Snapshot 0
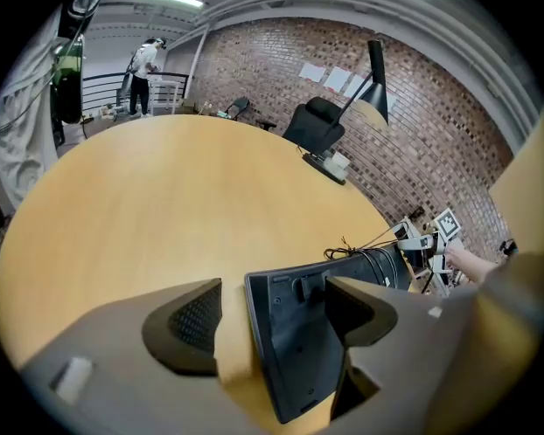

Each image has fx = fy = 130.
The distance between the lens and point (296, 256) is 16.0 centimeters.
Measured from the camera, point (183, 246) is 11.2 centimeters away.
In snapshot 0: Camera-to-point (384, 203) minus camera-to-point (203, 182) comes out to 102.6 centimeters.
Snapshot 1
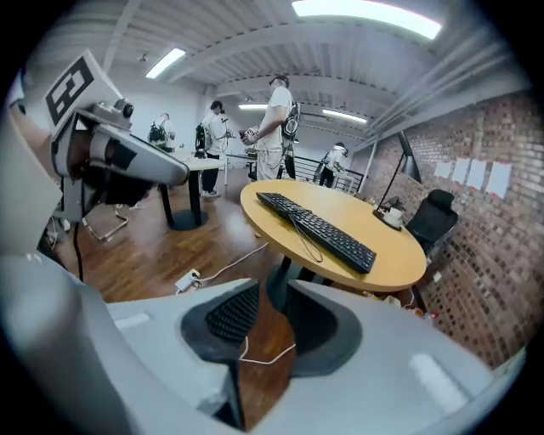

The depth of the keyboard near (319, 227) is 34.6 centimeters.
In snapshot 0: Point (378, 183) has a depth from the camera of 118.2 centimeters.
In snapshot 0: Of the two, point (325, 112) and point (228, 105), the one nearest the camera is point (325, 112).
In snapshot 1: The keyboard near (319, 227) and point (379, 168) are 444.9 centimeters apart.
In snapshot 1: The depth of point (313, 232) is 31.9 centimeters.
